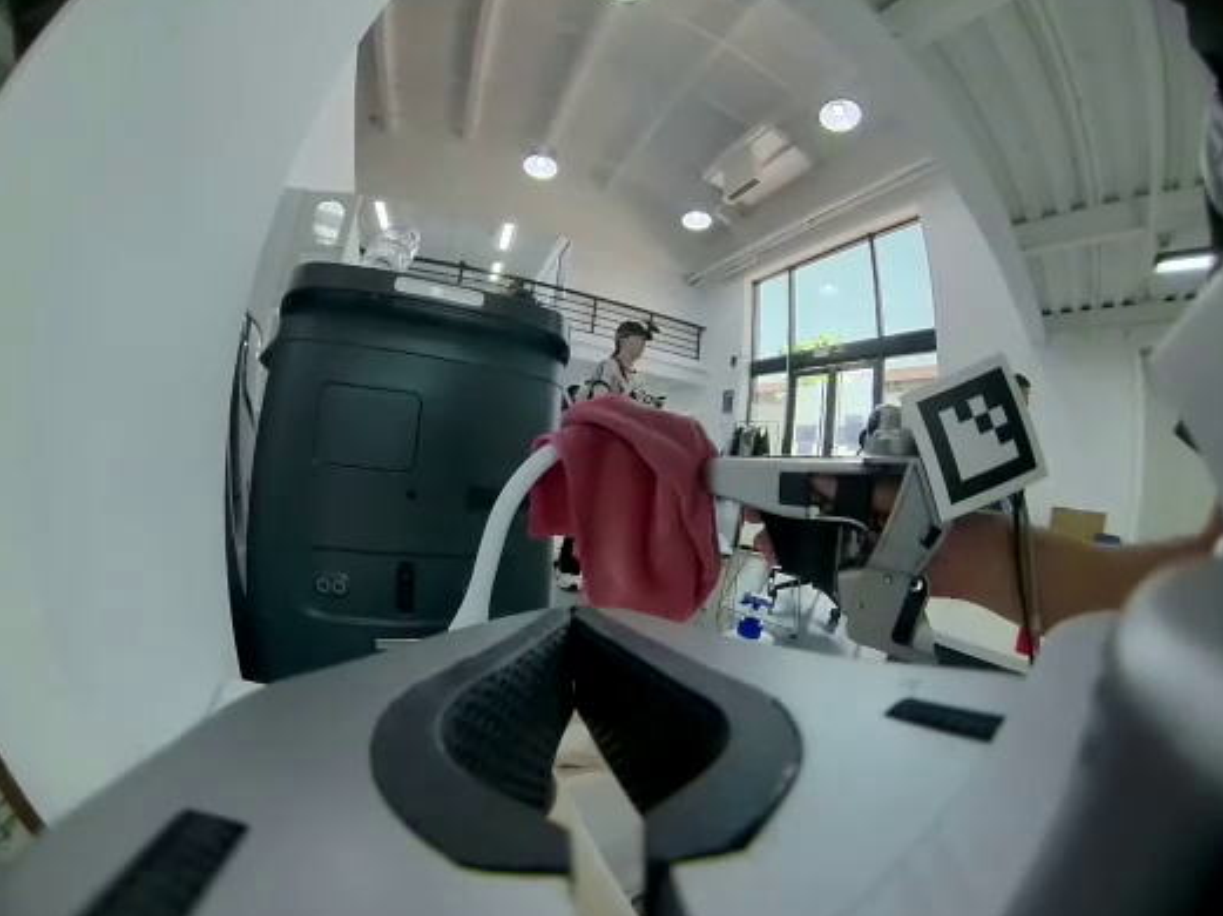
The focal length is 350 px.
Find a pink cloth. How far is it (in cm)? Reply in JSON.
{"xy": [627, 489], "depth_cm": 23.7}
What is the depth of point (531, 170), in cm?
430.6
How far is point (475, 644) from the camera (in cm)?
7.9
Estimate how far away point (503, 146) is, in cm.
457.7
